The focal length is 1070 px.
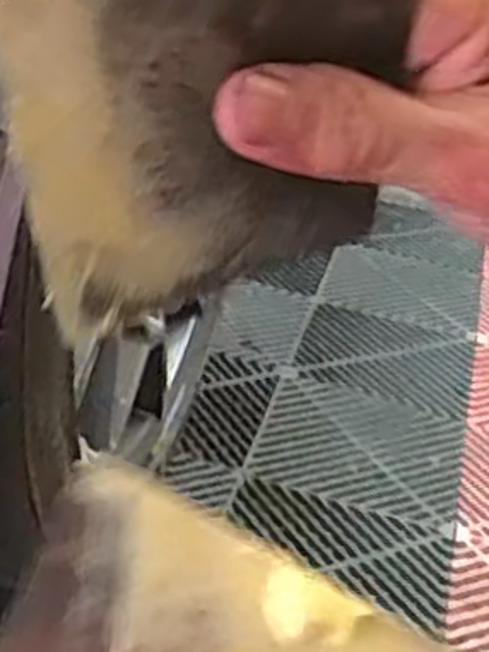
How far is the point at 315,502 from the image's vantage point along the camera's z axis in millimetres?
1027

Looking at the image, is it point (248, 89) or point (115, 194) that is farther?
point (115, 194)

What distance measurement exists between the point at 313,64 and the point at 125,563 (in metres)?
0.12

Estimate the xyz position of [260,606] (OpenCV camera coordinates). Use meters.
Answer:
(0.003, 0.066, 0.260)

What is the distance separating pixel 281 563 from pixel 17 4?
0.14 m

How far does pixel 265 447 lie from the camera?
3.558 feet

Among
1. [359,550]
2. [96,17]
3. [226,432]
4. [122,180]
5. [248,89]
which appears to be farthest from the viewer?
[226,432]

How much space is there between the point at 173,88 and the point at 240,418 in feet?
3.00

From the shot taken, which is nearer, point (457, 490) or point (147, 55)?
point (147, 55)

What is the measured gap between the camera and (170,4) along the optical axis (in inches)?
8.85

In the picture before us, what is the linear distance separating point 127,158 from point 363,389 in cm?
93.1

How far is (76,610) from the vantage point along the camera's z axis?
24.7 centimetres

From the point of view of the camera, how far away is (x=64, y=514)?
239mm

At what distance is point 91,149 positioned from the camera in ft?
0.85

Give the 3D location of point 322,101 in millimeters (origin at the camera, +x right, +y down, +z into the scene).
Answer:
(18, -52, 251)

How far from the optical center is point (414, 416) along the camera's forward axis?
1.17 meters

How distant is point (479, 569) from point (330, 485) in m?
0.15

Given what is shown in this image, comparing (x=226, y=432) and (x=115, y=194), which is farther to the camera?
(x=226, y=432)

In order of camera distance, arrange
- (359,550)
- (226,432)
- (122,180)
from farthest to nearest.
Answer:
(226,432), (359,550), (122,180)

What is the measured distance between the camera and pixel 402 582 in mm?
954

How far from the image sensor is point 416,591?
0.95m

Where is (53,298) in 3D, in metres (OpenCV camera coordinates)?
(-0.056, -0.008, 0.311)

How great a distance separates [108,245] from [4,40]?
0.09 m
